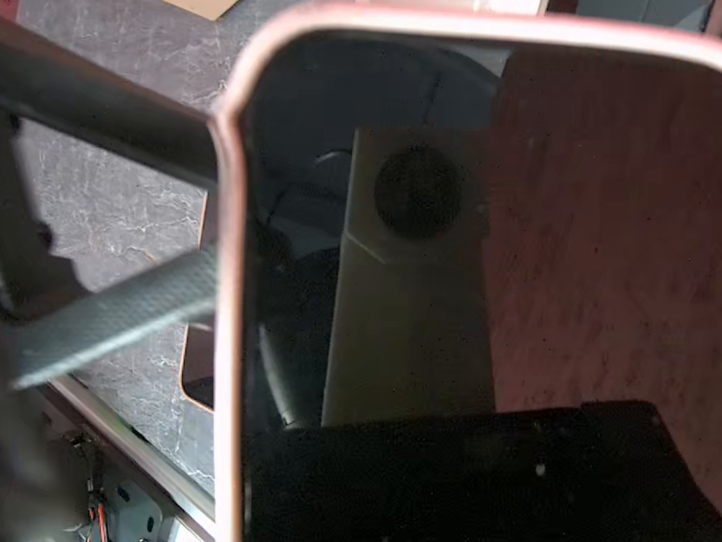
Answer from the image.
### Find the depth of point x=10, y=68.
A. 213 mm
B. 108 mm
B.

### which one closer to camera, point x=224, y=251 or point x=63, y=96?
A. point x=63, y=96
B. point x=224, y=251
B.

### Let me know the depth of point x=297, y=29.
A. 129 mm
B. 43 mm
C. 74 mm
C.

